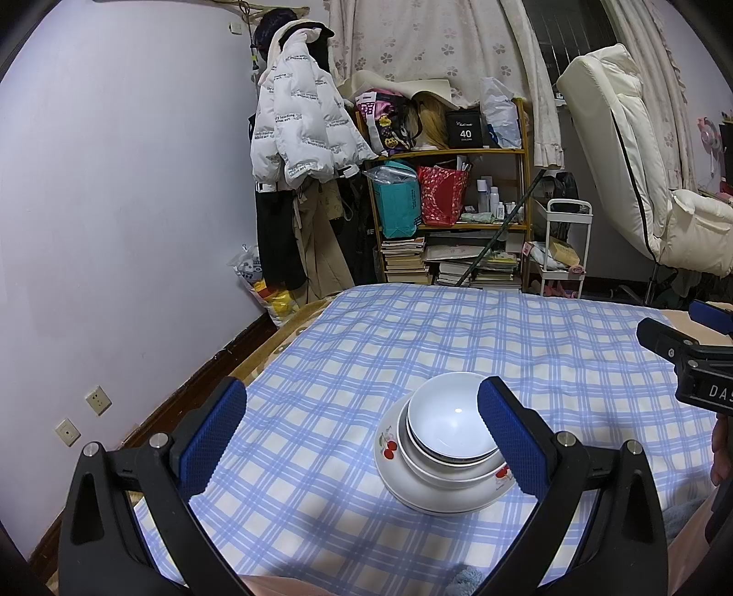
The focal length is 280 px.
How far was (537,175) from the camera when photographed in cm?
89.7

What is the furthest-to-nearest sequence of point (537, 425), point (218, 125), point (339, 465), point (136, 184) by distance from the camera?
point (218, 125), point (136, 184), point (339, 465), point (537, 425)

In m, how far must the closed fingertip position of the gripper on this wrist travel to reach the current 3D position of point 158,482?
0.10

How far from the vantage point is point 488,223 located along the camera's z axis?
108.3cm

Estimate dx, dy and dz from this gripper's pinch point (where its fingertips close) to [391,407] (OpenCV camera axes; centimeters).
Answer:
(4.0, 12.1, 25.1)

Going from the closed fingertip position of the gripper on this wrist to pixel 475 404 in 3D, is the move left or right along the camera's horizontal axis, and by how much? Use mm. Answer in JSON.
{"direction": "right", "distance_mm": 124}

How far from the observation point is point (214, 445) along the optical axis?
7.2 cm

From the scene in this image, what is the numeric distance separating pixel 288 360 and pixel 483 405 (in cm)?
48.0

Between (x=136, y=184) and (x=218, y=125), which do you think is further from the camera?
(x=218, y=125)

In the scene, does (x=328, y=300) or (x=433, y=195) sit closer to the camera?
(x=328, y=300)

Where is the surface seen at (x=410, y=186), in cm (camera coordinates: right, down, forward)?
(19.5, -45.4, 108.0)

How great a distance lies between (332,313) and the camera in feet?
2.23

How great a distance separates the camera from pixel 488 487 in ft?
0.79

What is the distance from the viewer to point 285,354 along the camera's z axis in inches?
21.88

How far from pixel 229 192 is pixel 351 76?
0.84 m

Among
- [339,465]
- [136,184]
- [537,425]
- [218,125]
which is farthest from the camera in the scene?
[218,125]

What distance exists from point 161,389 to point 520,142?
177.6 cm

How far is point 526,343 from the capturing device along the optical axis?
0.45 m

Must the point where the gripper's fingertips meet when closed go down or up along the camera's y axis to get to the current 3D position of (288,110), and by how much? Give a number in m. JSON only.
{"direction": "up", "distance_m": 0.676}

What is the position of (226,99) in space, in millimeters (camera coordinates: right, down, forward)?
(-677, -985, 1019)

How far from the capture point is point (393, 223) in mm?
1172

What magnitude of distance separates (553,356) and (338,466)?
38.1 centimetres

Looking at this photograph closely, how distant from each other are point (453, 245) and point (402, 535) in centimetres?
119.8

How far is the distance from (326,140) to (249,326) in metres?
0.96

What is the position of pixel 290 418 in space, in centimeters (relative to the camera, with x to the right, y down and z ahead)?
(-11.0, 18.1, 39.2)

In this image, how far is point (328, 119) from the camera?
91.4cm
